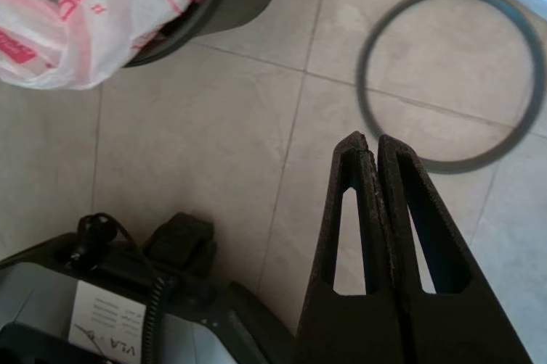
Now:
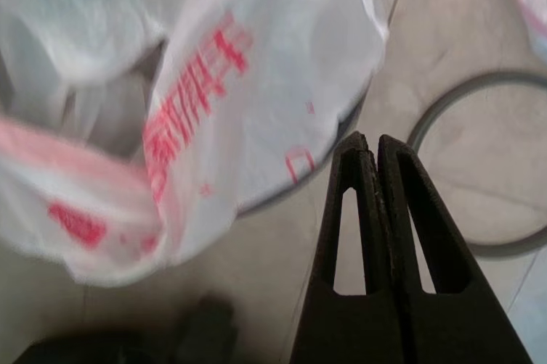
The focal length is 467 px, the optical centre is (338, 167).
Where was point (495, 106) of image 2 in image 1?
[437, 22]
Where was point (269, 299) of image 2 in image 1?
[246, 220]
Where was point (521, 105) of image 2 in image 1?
[463, 19]
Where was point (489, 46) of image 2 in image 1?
out of view
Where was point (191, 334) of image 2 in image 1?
[165, 234]
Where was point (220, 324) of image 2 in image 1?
[194, 230]
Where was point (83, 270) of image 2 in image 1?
[14, 79]
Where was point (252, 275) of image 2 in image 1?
[230, 196]
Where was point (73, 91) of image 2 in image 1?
out of view
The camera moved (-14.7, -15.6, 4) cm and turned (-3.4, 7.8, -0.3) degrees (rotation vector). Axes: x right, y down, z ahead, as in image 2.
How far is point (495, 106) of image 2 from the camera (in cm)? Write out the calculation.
Same point in image 1: (437, 22)
Lens distortion: small
Without the rotation = (437, 22) rotated by (3.4, -7.8, 0.3) degrees = (374, -5)
Disparity in x = 374 − 495 = -121 px
Pixels from centre = 374 − 338 = 36 px
Depth = (focal length × move right − pixels from centre × move ahead) ÷ disparity = (467 × (-14.7) − 36 × 4) ÷ (-121) = (-6864.9 − 144) ÷ (-121) = -7008.9 ÷ (-121) = 57.9 cm
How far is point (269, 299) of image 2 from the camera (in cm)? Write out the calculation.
Same point in image 1: (246, 220)
Lens distortion: small
Without the rotation = (246, 220) rotated by (3.4, -7.8, 0.3) degrees = (178, 193)
Disparity in y = 193 − 299 = -106 px
Pixels from centre = 193 − 167 = 26 px
Depth = (focal length × move down − pixels from centre × move ahead) ÷ disparity = (467 × (-15.6) − 26 × 4) ÷ (-106) = (-7285.2 − 104) ÷ (-106) = -7389.2 ÷ (-106) = 69.7 cm
